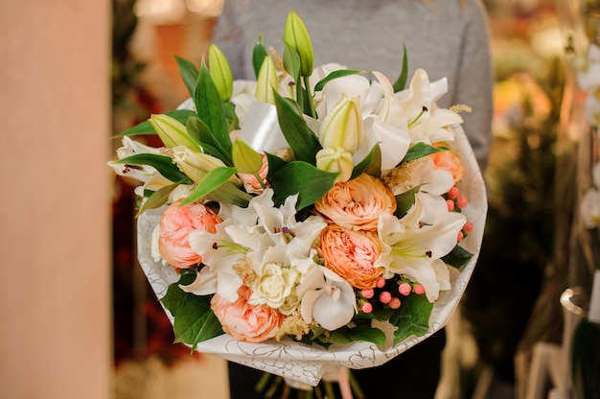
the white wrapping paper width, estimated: 331 millimeters
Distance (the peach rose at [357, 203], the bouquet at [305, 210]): 62 millimeters
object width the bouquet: 402 millimeters
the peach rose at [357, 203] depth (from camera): 1056 millimeters
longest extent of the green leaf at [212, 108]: 111 millimeters
